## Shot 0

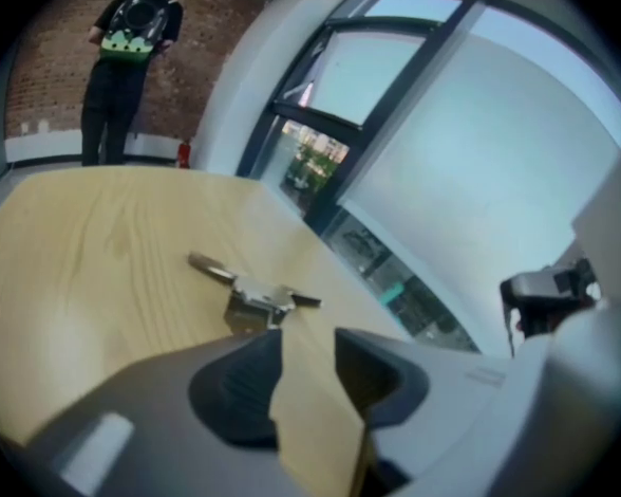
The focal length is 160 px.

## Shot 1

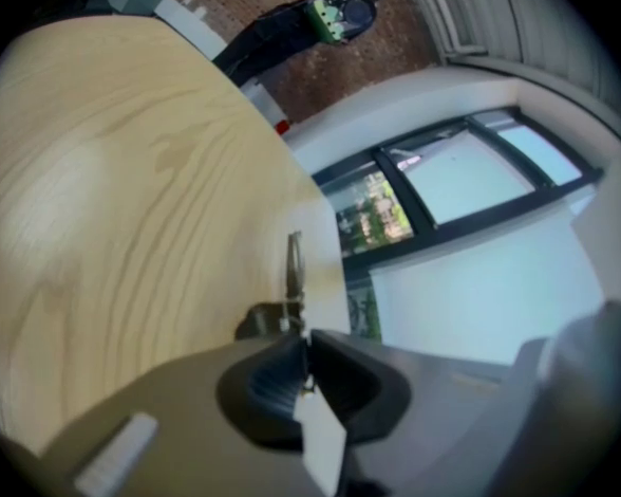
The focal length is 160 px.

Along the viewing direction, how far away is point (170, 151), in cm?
9.4cm
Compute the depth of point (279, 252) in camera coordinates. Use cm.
18.9cm
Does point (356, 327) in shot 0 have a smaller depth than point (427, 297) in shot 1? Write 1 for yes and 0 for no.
1
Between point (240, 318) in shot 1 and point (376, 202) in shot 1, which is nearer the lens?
Point (240, 318) in shot 1
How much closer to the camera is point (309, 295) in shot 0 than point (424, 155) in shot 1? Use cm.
83.3cm
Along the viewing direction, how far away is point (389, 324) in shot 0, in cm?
27.5cm
